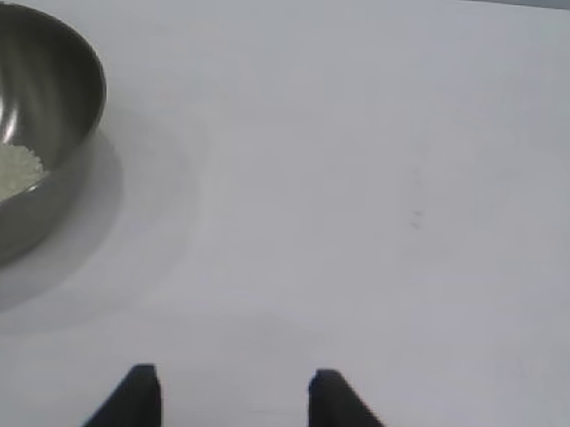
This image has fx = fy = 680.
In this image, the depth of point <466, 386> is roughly 33.0 cm.
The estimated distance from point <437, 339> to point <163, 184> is 18.3 cm.
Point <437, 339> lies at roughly 34.7 cm from the camera.
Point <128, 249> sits 37.6 cm from the camera.
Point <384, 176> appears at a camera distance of 42.5 cm.
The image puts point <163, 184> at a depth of 41.1 cm.
